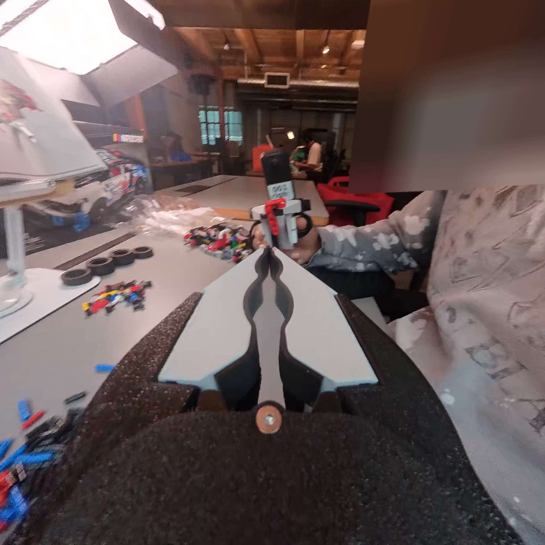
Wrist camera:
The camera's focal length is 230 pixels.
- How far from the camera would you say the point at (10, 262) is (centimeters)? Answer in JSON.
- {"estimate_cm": 37.1}
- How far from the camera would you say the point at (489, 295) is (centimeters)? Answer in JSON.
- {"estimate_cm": 20.6}
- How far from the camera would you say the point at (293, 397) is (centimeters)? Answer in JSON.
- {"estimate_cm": 23.4}
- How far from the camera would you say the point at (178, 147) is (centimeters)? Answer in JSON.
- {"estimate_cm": 366.2}
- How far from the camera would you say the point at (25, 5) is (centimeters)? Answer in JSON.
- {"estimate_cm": 37.5}
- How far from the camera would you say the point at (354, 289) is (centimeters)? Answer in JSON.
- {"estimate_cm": 39.7}
